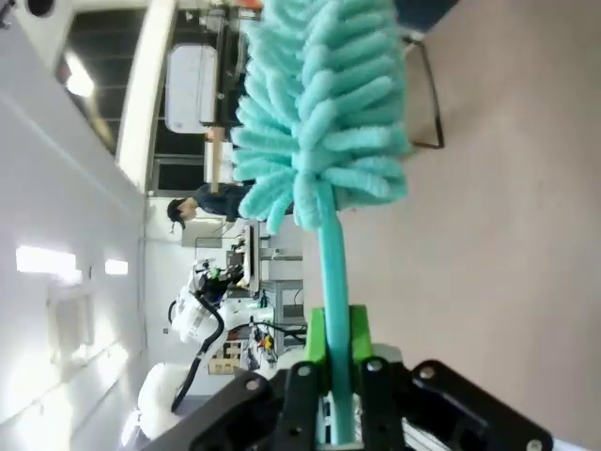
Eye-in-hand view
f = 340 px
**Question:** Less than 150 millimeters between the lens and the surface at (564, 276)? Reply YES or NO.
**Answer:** NO

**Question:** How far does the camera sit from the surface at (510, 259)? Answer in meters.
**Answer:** 0.349 meters

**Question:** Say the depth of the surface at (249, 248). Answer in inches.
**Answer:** 96.3 inches

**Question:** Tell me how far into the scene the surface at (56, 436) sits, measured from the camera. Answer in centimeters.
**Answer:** 201.2 centimeters

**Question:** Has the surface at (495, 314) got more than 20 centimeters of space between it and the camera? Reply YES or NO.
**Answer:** YES

